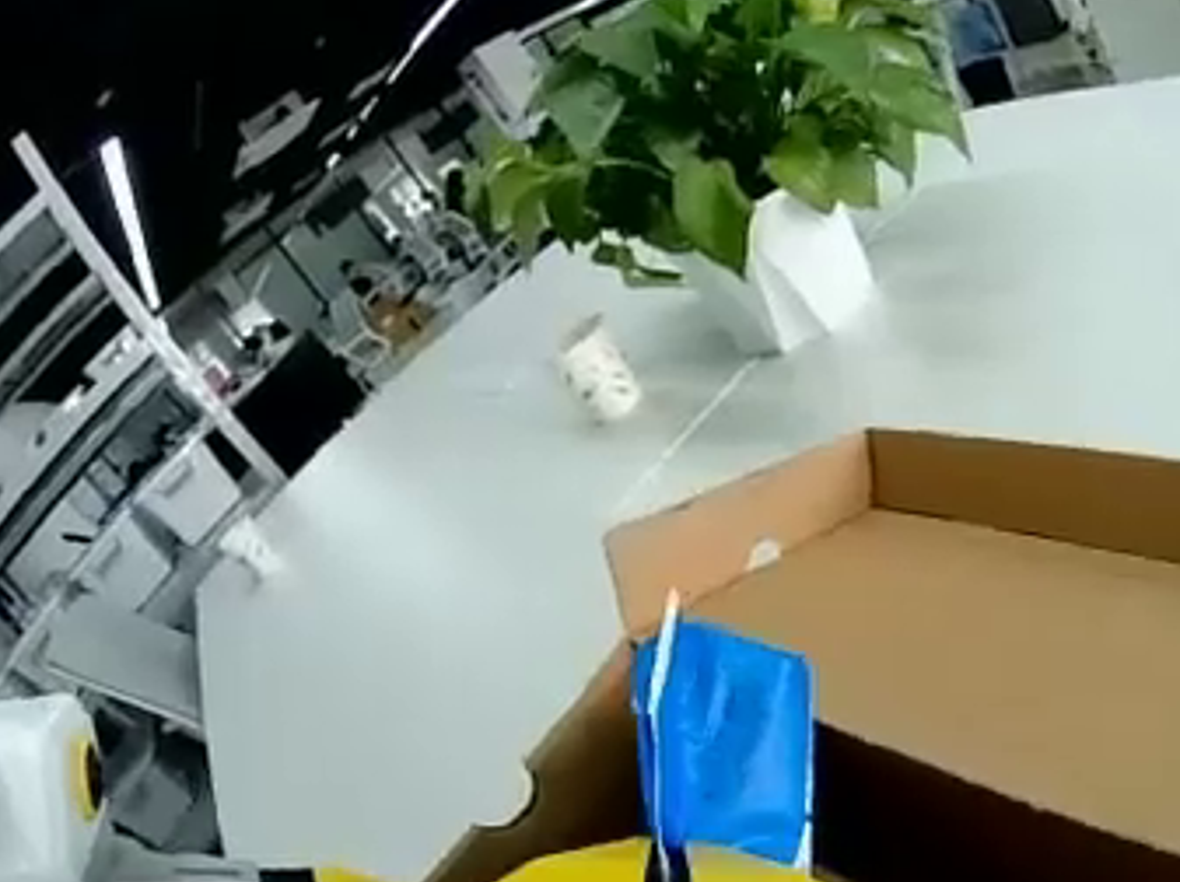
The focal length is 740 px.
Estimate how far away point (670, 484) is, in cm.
53.4
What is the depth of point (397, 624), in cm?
60.8
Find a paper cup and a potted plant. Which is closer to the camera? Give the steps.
Paper cup: pixel (593, 365), depth ≈ 64.0 cm
Potted plant: pixel (719, 120), depth ≈ 45.2 cm
Depths: 45.2 < 64.0
Closer to the camera: potted plant
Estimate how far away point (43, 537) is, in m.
2.743
